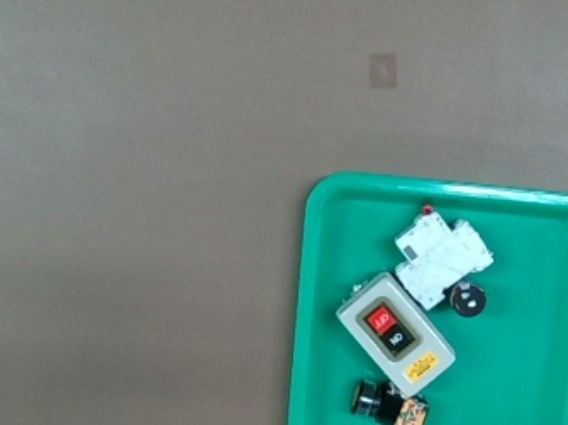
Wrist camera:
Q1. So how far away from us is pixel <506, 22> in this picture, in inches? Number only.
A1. 22.5

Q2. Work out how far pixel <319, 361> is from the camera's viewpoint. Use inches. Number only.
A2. 23.4

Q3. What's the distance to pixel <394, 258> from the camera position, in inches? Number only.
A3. 23.2

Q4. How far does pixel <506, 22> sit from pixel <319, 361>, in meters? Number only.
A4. 0.342

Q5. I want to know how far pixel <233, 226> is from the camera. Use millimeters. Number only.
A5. 606

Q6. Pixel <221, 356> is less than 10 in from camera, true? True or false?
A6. False

